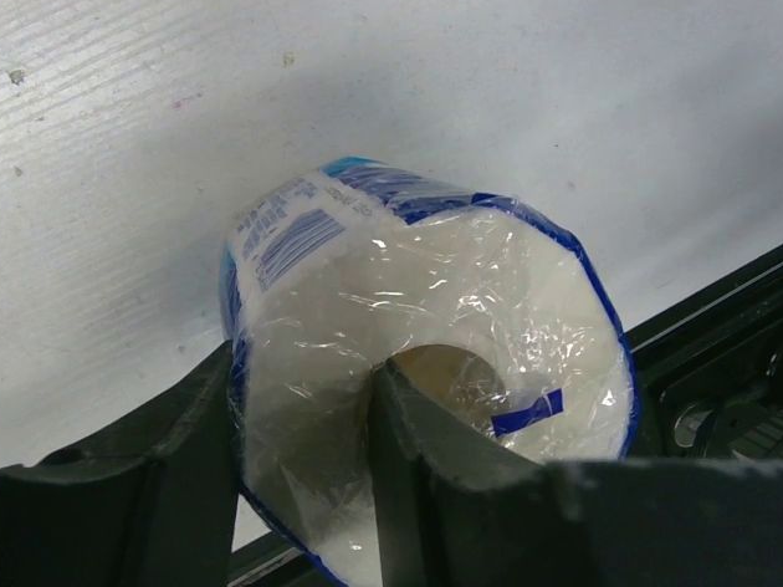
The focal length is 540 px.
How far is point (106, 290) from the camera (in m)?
0.209
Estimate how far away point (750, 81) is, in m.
0.266
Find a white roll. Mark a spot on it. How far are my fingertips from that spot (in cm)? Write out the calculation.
Where the fingertips would meet: at (307, 356), depth ≈ 14.9 cm
White roll: at (385, 263), depth ≈ 11.3 cm
Ahead = object depth − fingertip depth = 11.3 − 14.9 = -3.6 cm
Right of the fingertips ≈ 1.8 cm
Down from the fingertips ≈ -2.4 cm
Total distance = √(ahead² + right² + down²) = √((-3.6)² + 1.8² + (-2.4)²) = 4.7 cm
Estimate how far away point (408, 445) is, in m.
0.079
